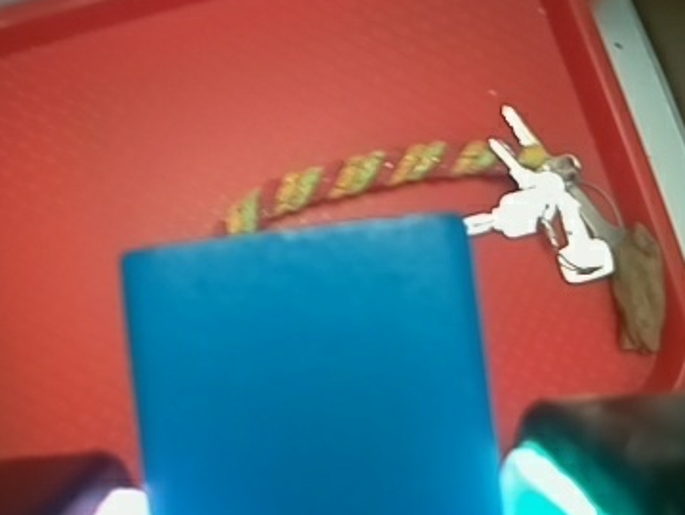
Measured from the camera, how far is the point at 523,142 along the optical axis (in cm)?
33.3

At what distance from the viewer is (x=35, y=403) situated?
29.0cm

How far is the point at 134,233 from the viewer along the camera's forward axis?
307mm

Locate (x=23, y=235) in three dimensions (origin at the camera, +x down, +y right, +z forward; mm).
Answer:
(-11, -155, 301)

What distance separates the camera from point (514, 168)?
32.5cm

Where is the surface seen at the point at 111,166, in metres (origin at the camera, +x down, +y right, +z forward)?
(-0.045, -0.115, 0.311)

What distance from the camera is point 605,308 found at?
0.327 metres

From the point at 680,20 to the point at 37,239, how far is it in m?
0.358

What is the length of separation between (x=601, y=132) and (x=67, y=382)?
301 mm

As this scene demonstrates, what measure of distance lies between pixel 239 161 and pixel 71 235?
9.0 cm

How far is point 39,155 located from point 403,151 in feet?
0.594

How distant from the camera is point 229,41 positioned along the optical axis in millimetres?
328

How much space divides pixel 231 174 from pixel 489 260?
0.138 metres

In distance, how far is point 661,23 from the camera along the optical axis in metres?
0.353

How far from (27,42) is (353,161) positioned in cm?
17.7

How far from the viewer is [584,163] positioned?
0.340 meters

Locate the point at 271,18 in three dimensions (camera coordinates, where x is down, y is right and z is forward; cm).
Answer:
(-12.6, -3.7, 33.2)

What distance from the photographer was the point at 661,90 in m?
0.360
